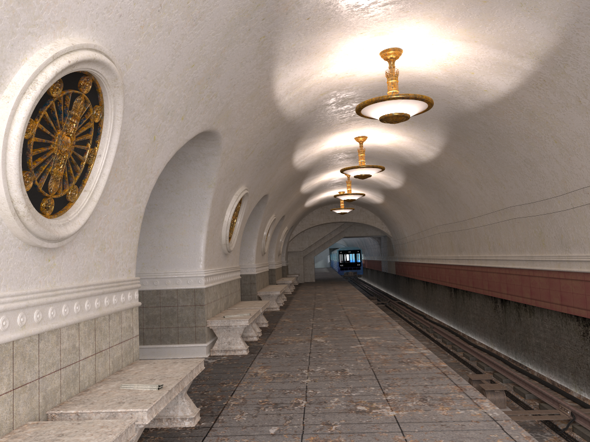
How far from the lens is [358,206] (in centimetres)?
2583

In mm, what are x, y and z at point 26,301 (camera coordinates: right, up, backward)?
(-1494, -447, -2840)

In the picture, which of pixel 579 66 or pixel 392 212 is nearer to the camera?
pixel 579 66

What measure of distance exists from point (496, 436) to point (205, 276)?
15.1 ft

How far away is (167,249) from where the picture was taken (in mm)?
7353

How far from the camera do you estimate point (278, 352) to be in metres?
7.36

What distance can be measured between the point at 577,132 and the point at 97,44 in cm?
606

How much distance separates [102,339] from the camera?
3.84 m

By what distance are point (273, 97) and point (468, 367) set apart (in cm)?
746

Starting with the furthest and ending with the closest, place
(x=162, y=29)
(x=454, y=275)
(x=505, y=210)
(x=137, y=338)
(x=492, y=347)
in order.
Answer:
(x=454, y=275)
(x=492, y=347)
(x=505, y=210)
(x=137, y=338)
(x=162, y=29)

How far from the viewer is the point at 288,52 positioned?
18.7 ft

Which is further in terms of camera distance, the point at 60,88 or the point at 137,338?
the point at 137,338

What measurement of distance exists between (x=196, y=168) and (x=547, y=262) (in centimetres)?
615

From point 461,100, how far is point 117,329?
632 centimetres

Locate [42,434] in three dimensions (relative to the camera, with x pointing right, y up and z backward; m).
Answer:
(-1.28, -1.09, -2.59)

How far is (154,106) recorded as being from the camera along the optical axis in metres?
4.11

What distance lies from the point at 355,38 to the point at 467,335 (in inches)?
404

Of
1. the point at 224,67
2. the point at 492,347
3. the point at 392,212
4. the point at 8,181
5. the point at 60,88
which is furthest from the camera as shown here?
the point at 392,212

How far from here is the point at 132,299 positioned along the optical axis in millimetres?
4467

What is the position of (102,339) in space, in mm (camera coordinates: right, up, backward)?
(-1443, -887, -3826)

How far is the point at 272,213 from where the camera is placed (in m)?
14.5

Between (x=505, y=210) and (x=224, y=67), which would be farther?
(x=505, y=210)

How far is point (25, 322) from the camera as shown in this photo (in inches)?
111
